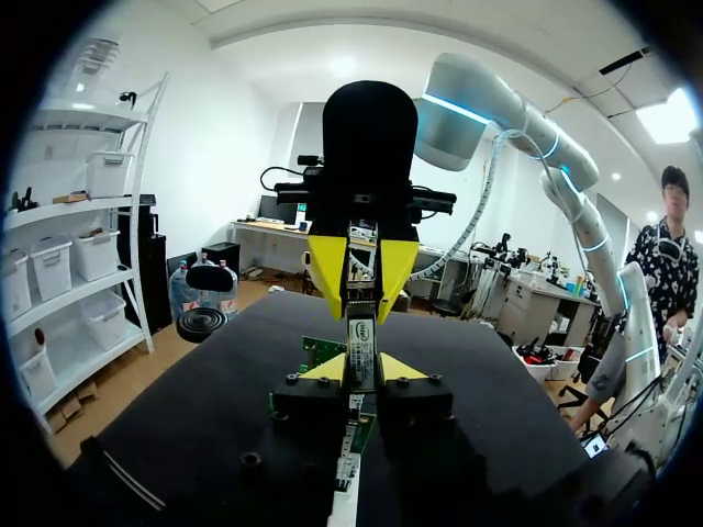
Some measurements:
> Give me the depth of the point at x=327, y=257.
14.7 cm, roughly.
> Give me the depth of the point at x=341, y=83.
208.9 cm, roughly.
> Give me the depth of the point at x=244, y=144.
228.5 cm, roughly.
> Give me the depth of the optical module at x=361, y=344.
11.3 cm, roughly.
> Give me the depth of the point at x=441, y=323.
61.9 cm, roughly.
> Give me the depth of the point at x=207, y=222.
207.1 cm, roughly.
